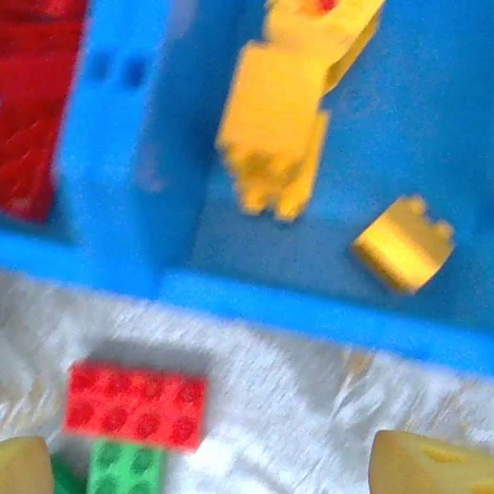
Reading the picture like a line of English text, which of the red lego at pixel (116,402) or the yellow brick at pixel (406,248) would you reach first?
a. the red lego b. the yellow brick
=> a. the red lego
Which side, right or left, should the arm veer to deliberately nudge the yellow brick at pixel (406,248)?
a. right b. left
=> a. right
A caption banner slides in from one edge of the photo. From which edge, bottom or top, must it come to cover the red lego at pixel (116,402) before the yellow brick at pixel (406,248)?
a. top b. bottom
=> b. bottom
